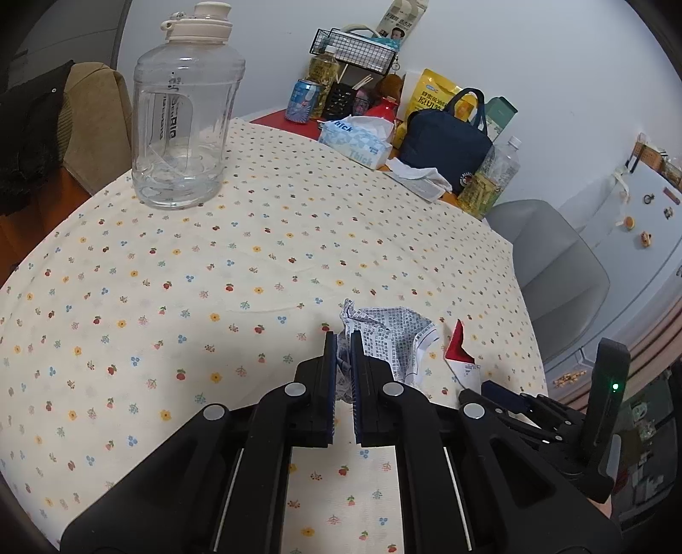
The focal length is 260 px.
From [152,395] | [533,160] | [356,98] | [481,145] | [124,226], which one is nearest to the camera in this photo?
[152,395]

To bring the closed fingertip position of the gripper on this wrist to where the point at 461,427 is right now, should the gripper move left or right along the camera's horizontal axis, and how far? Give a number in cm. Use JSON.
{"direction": "right", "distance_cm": 3.4}

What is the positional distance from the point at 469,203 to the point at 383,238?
0.372 m

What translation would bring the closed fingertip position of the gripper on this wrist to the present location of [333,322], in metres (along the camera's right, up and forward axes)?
(-0.006, -0.009, 0.098)

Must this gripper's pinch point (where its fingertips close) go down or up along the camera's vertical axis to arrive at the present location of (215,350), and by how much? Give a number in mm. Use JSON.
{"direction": "down", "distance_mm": 22}

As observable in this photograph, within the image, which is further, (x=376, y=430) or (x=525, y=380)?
(x=525, y=380)

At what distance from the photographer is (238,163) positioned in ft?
1.145

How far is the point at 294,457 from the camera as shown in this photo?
14.0 cm

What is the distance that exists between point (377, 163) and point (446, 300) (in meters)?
0.312

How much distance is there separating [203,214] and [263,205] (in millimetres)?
77

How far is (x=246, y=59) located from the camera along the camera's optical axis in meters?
0.717

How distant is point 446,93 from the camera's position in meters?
0.596

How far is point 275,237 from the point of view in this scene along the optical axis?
10.77 inches

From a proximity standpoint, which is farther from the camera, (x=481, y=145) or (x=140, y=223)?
(x=481, y=145)

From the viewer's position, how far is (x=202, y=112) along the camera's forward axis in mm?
193

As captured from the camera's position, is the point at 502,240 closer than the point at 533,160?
Yes

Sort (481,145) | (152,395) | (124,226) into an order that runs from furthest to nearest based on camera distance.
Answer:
(481,145) → (124,226) → (152,395)

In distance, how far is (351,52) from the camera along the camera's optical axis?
0.590 meters

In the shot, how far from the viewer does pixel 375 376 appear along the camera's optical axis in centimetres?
8.7

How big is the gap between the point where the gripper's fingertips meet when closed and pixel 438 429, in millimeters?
79

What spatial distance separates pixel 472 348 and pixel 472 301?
0.087m

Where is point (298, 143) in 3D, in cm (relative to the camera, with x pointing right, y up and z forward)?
(-8.4, 25.7, 47.3)

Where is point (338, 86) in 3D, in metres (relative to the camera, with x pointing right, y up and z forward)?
(-0.008, 0.560, 0.644)

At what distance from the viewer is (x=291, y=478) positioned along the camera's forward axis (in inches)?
5.08

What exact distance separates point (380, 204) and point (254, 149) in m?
0.236

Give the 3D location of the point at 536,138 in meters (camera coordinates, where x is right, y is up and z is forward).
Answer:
(0.778, 0.534, 0.720)

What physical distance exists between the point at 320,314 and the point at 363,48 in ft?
2.624
